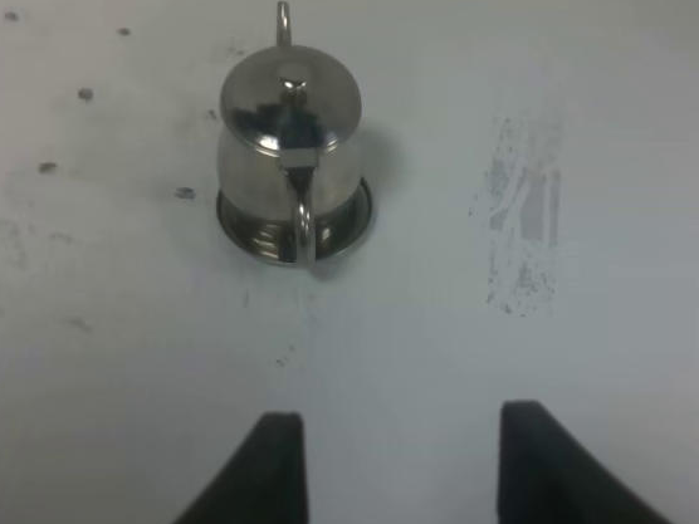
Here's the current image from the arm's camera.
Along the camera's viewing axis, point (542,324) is 16.7 in out.
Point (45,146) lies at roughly 19.4 in from the camera.
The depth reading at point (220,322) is 16.6 in.
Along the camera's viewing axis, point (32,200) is 18.3 in out.
